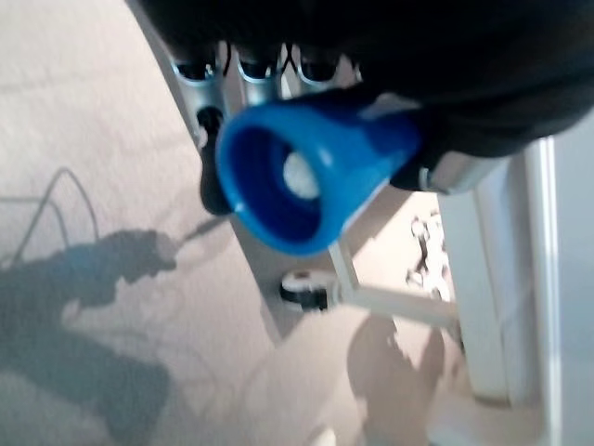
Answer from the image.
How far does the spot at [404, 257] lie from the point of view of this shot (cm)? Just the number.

114.3

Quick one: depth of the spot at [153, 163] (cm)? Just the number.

51.0

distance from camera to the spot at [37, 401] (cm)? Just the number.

40.6

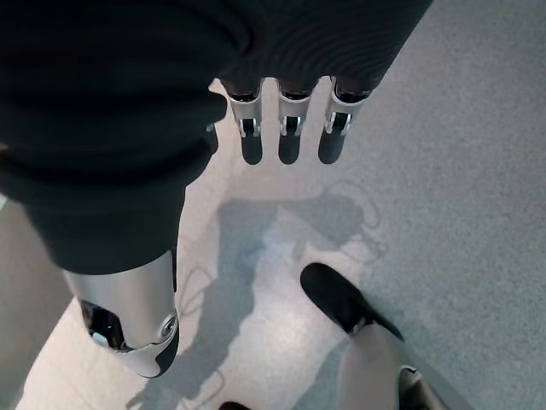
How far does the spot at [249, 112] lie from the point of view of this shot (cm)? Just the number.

15.6

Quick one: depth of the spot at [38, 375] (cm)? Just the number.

62.0

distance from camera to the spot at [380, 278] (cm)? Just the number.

47.9

